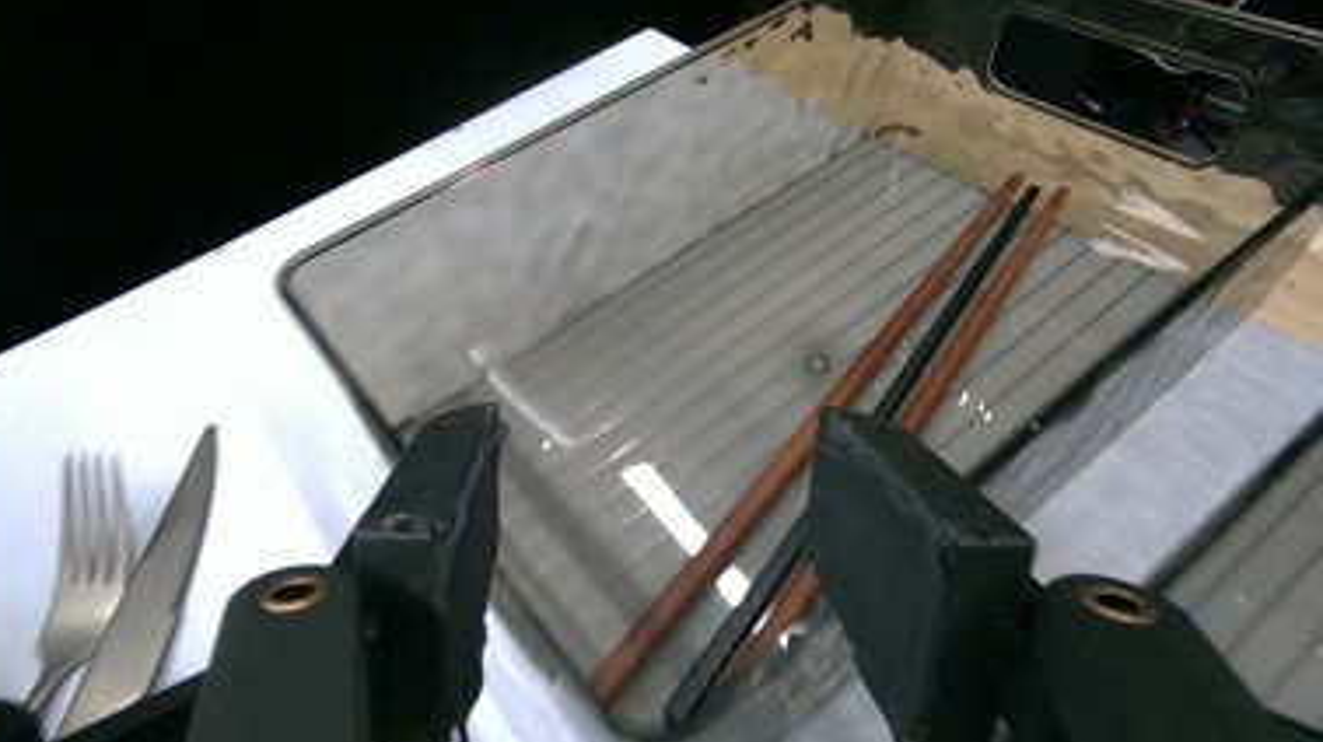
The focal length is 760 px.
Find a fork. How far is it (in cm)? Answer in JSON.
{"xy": [92, 561], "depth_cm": 23.1}
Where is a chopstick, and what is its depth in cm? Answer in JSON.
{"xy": [621, 666], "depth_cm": 19.7}
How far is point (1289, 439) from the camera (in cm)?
21.1
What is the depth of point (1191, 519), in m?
0.201
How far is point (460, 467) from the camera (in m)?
0.084
